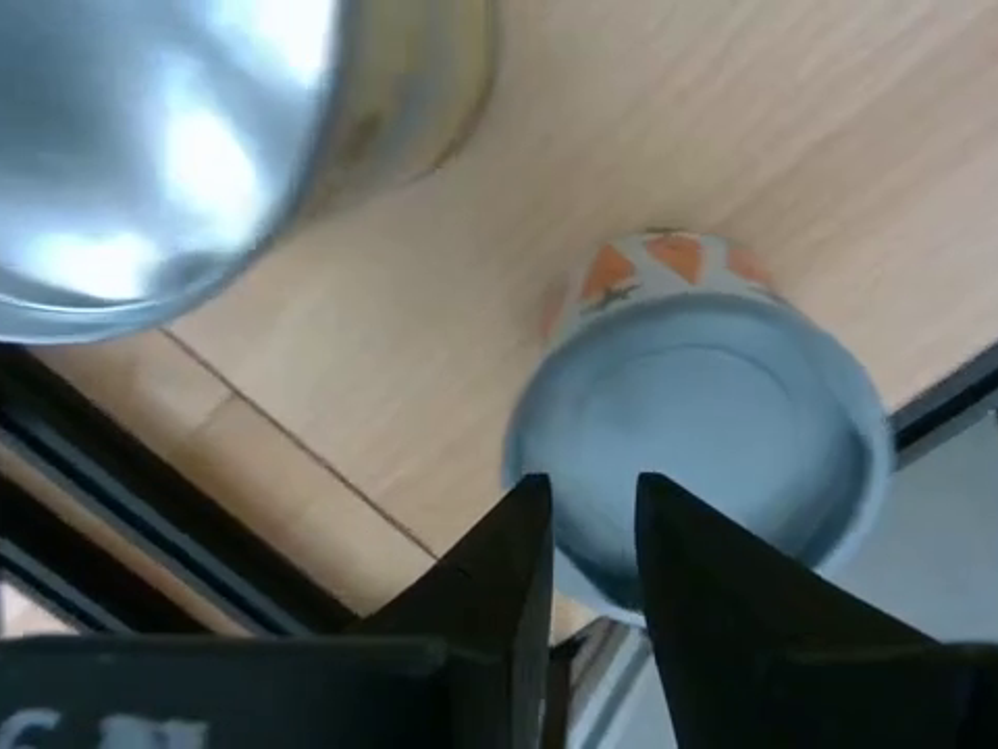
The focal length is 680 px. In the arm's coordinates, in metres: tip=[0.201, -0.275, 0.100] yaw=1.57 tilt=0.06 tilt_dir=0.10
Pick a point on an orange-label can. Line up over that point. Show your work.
Orange-label can: at (699, 446)
Going straight down, the gripper lands at: (583, 456)
Offset right in the image ≈ 0.021 m
Offset up in the image ≈ 0.002 m
Image right, in the arm's axes = (cos(yaw), sin(yaw)) = (cos(1.57), sin(1.57)) = (0.001, 1.000)
Image up, in the arm's axes = (-sin(yaw), cos(yaw)) = (-1.000, 0.001)
Move = offset right * image right + offset up * image up = 0.021 * (0.001, 1.000) + 0.002 * (-1.000, 0.001) = (-0.002, 0.021) m
Goal = tip + move = (0.201, -0.275) + (-0.002, 0.021) = (0.199, -0.254) m
Distance to move = sqrt((-0.002)^2 + 0.021^2) = 0.021 m
Lined up to begin with (within 0.02 m)? 0.021 >= 0.02, so no
